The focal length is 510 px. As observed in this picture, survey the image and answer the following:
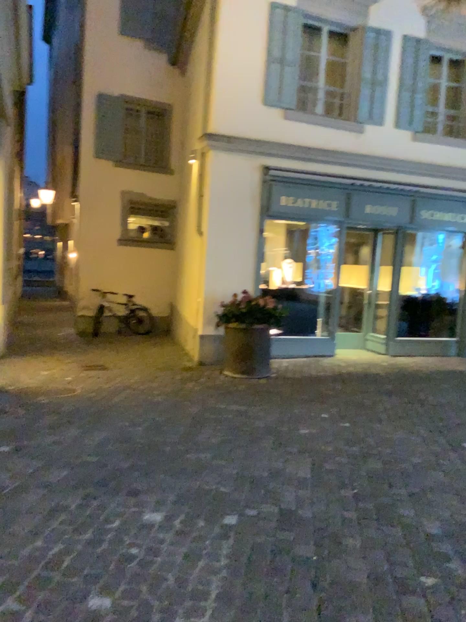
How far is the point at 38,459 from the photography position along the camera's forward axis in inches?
129

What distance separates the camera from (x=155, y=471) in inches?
126

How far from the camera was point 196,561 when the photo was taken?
2213mm

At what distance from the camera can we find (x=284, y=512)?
8.98 feet

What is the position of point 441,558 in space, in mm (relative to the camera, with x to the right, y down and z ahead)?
(964, 1169, 2355)

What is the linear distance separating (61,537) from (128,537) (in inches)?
12.1

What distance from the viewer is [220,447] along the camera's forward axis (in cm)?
374

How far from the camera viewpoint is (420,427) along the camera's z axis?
14.8 ft

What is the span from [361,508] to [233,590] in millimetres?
1099

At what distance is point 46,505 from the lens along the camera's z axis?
2650mm

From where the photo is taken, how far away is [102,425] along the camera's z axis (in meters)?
4.04

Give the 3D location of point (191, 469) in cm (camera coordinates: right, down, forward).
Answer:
(-26, 105, 328)

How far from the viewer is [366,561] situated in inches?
90.6

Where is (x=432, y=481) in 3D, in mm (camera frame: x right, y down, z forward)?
(1291, 1141, 3309)
